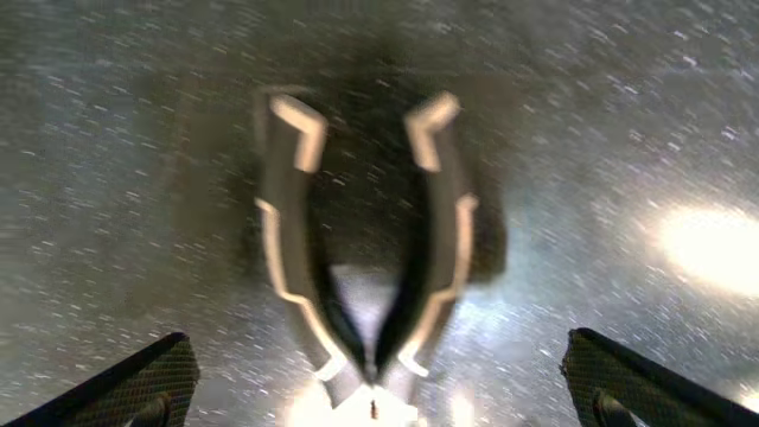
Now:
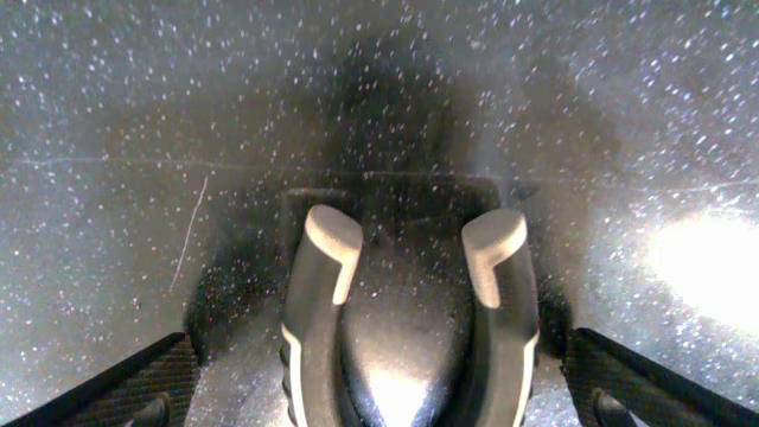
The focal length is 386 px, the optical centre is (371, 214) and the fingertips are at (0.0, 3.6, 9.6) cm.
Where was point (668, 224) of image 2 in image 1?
[579, 111]
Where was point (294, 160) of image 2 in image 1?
[265, 62]
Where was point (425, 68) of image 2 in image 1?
out of view
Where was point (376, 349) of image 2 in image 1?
[343, 232]
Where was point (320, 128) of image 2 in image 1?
[286, 32]
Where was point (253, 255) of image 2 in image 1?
[234, 149]
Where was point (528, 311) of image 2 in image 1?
[461, 175]
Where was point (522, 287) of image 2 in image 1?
[456, 155]
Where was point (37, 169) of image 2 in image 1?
[43, 74]
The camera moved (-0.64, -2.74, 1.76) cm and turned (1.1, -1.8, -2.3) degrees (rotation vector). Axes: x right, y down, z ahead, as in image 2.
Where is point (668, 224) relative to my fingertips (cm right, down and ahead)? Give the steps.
Same point in image 1: (579, 111)
Lens distortion: small
Corrected for the turn = (579, 111) rotated by (-1.1, 1.8, 2.3) degrees = (598, 126)
Disparity in y = 126 - 224 = -98 px
Pixels from centre = 126 - 214 = -88 px
Depth = (focal length · move down - pixels from centre · move ahead) / disparity = (386 · (-2.74) - (-88) · 1.76) / (-98) = (-1057.64 - (-154.88)) / (-98) = -902.76 / (-98) = 9.2 cm
Right of the camera = (x - centre x) · depth / focal length = (668 - 371) · 9.2 / 386 = 7.1 cm
Down from the camera = (y - centre y) · depth / focal length = (224 - 214) · 9.2 / 386 = 0.2 cm
Offset = (right, down, depth) - fingertips = (7.1, 0.2, 9.2) - (0.0, 3.6, 9.6) = (7.1, -3.4, -0.4) cm
Between the fingers? no
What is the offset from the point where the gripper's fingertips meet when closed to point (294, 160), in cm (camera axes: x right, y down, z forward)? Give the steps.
Same point in image 1: (265, 62)
Lens distortion: small
Corrected for the turn = (265, 62) rotated by (-1.1, 1.8, 2.3) degrees = (285, 68)
Disparity in y = 68 - 160 = -92 px
Pixels from centre = 68 - 214 = -146 px
Depth = (focal length · move down - pixels from centre · move ahead) / disparity = (386 · (-2.74) - (-146) · 1.76) / (-92) = (-1057.64 - (-256.96)) / (-92) = -800.68 / (-92) = 8.7 cm
Right of the camera = (x - centre x) · depth / focal length = (294 - 371) · 8.7 / 386 = -1.7 cm
Down from the camera = (y - centre y) · depth / focal length = (160 - 214) · 8.7 / 386 = -1.2 cm
Offset = (right, down, depth) - fingertips = (-1.7, -1.2, 8.7) - (0.0, 3.6, 9.6) = (-1.7, -4.8, -0.9) cm
Between the fingers? no
